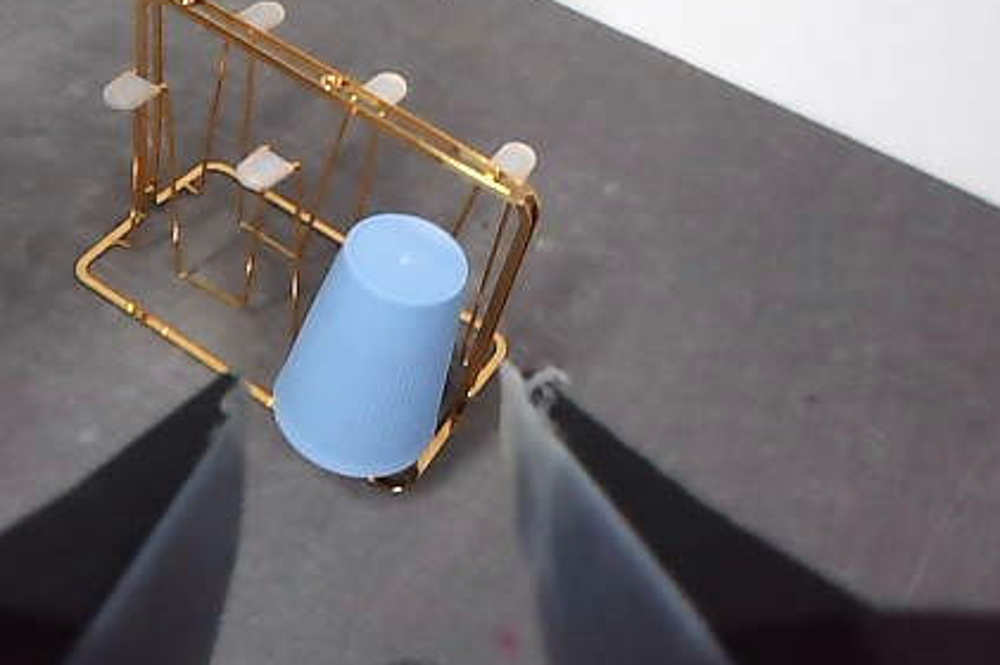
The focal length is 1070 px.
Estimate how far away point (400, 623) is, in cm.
50.0
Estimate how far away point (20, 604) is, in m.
0.074
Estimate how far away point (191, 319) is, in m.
0.599
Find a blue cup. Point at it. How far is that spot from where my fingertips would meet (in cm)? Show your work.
Where the fingertips would meet: at (395, 397), depth ≈ 13.4 cm
Blue cup: at (359, 385), depth ≈ 47.1 cm
Forward = object depth − fingertip depth = 47.1 − 13.4 = 33.7 cm
Right of the fingertips ≈ -1.6 cm
Down from the fingertips ≈ 6.0 cm
Total distance = √(forward² + right² + down²) = √(33.7² + (-1.6)² + 6.0²) = 34.3 cm
